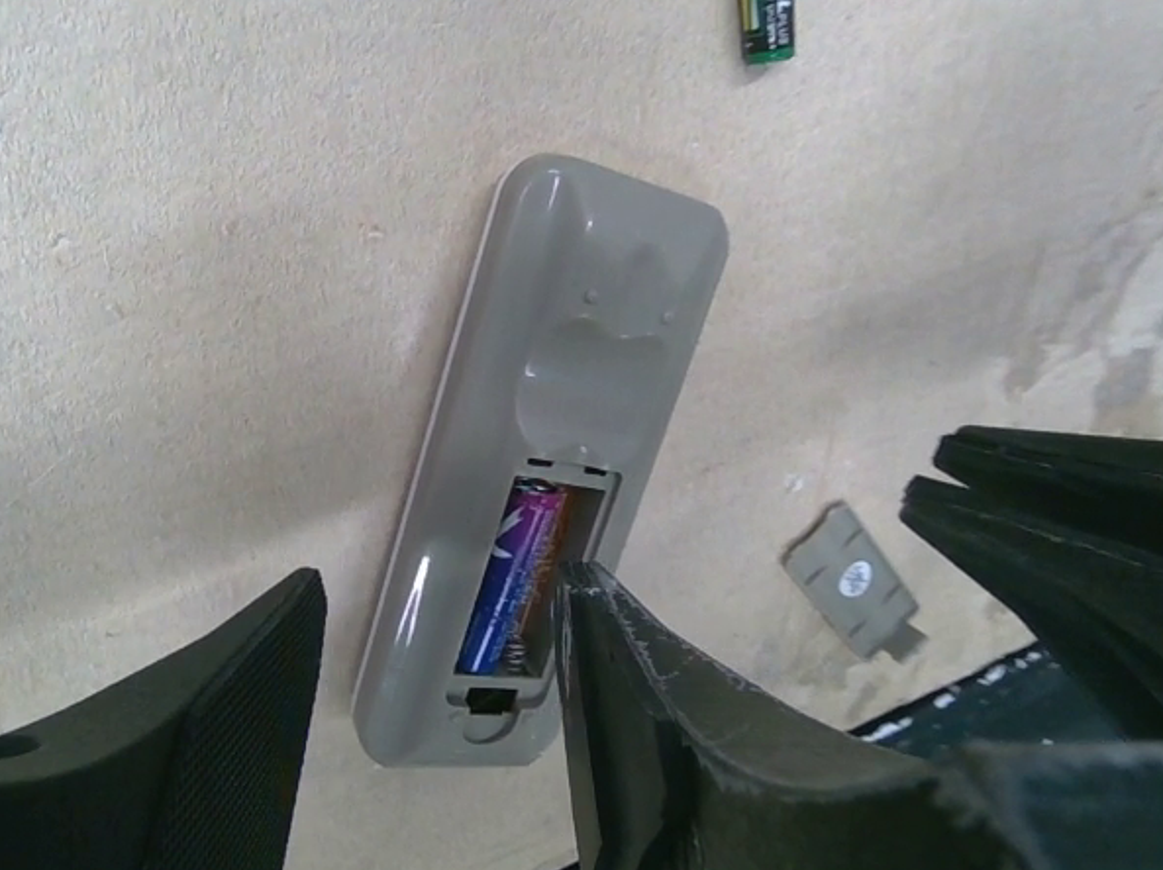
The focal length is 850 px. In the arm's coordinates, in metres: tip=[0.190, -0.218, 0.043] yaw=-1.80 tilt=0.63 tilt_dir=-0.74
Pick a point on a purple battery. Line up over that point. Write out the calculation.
Purple battery: pixel (526, 537)
Where the gripper would land: (423, 535)
Gap right in the picture ~ 0.021 m
Gap up in the picture ~ -0.002 m
Picture right, in the arm's axes = (cos(yaw), sin(yaw)) = (cos(-1.80), sin(-1.80)) = (-0.227, -0.974)
Picture up, in the arm's axes = (-sin(yaw), cos(yaw)) = (0.974, -0.227)
Move = gap right * picture right + gap up * picture up = 0.021 * (-0.227, -0.974) + (-0.002) * (0.974, -0.227) = (-0.007, -0.020) m
Goal = tip + move = (0.190, -0.218) + (-0.007, -0.020) = (0.183, -0.238) m
Length of the move = sqrt((-0.007)**2 + (-0.020)**2) = 0.021 m
Lined up to begin with (within 0.02 m)? 0.021 >= 0.02, so no
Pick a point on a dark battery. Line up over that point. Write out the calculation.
Dark battery: pixel (761, 32)
Where the gripper would land: (423, 535)
Gap right in the picture ~ 0.071 m
Gap up in the picture ~ 0.096 m
Picture right, in the arm's axes = (cos(yaw), sin(yaw)) = (cos(-1.80), sin(-1.80)) = (-0.227, -0.974)
Picture up, in the arm's axes = (-sin(yaw), cos(yaw)) = (0.974, -0.227)
Move = gap right * picture right + gap up * picture up = 0.071 * (-0.227, -0.974) + 0.096 * (0.974, -0.227) = (0.077, -0.091) m
Goal = tip + move = (0.190, -0.218) + (0.077, -0.091) = (0.267, -0.309) m
Length of the move = sqrt(0.077**2 + (-0.091)**2) = 0.119 m
Lined up to begin with (within 0.02 m)? 0.119 >= 0.02, so no
